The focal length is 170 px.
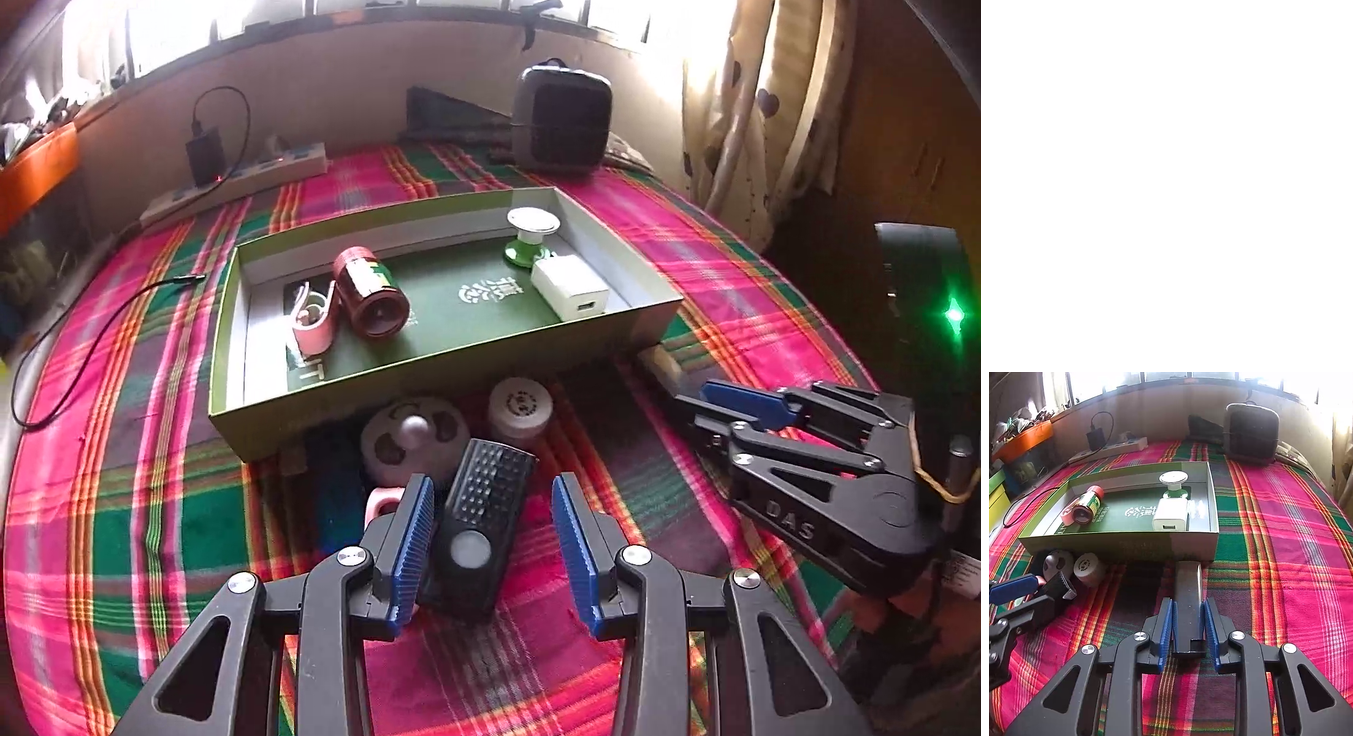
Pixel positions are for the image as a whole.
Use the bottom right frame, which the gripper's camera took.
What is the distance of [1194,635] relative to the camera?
103 millimetres

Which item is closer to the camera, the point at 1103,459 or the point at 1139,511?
the point at 1139,511

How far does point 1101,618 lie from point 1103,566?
4.9 centimetres

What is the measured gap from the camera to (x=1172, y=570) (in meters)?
0.151

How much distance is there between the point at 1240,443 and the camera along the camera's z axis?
27.8 cm

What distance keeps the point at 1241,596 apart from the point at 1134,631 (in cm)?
8.8

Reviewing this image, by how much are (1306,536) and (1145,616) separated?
0.196 metres

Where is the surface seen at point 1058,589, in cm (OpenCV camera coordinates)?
(-9.6, 2.8, 12.2)

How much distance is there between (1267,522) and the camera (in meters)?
0.178

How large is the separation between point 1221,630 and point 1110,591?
0.103 metres

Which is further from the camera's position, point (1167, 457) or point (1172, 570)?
point (1167, 457)

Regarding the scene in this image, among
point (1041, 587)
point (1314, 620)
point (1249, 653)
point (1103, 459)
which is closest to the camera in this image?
point (1249, 653)

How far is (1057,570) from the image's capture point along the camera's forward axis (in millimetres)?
145

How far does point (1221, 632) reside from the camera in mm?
78

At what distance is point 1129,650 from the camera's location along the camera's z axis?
68 mm

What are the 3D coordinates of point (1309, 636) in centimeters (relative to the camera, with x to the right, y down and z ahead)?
(10.9, 6.6, 9.2)

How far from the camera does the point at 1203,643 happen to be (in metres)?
0.100
